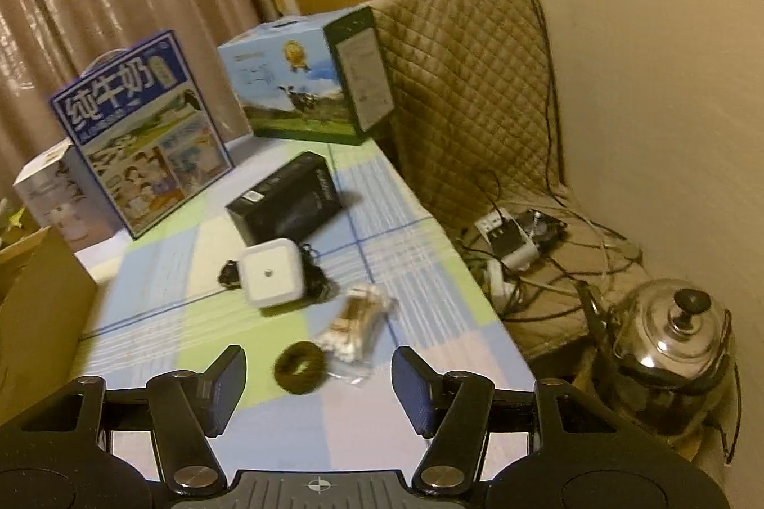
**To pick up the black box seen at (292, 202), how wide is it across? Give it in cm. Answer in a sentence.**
The breadth of the black box seen at (292, 202) is about 8.7 cm.

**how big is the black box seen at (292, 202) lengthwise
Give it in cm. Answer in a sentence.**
The estimated length of the black box seen at (292, 202) is 13.0 cm.

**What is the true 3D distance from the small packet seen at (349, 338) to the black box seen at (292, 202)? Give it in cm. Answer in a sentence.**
The black box seen at (292, 202) lies at a distance from the small packet seen at (349, 338) of about 19.4 cm.

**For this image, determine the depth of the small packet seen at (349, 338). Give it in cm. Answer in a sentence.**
From the viewpoint of this photo, the small packet seen at (349, 338) is 35.8 cm away.

